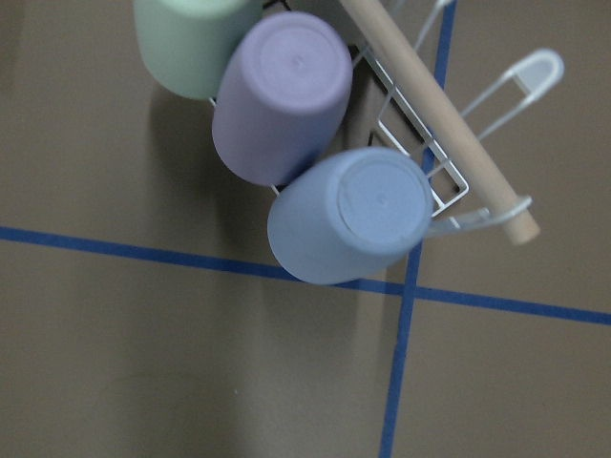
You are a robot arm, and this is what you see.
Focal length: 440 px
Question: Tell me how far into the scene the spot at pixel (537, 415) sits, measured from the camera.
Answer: Around 36.2 cm.

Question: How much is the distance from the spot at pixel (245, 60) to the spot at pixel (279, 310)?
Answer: Around 20.7 cm.

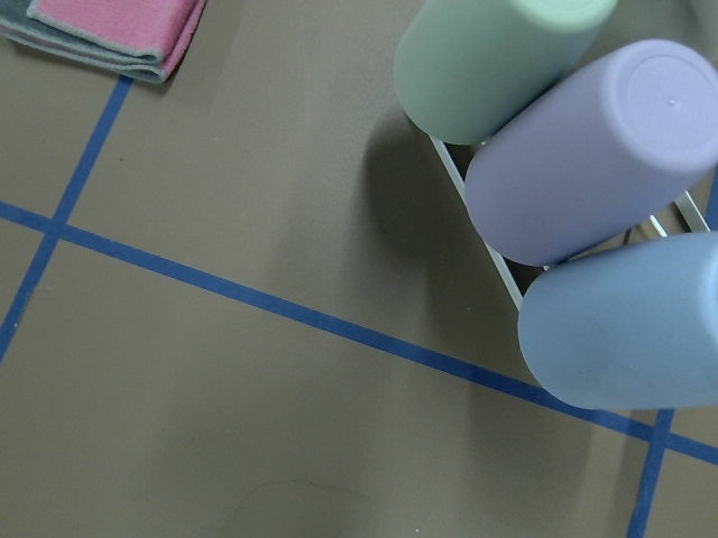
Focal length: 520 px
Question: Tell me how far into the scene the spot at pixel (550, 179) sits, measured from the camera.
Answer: Around 21.2 cm.

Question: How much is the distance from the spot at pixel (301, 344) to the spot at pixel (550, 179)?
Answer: Around 17.9 cm.

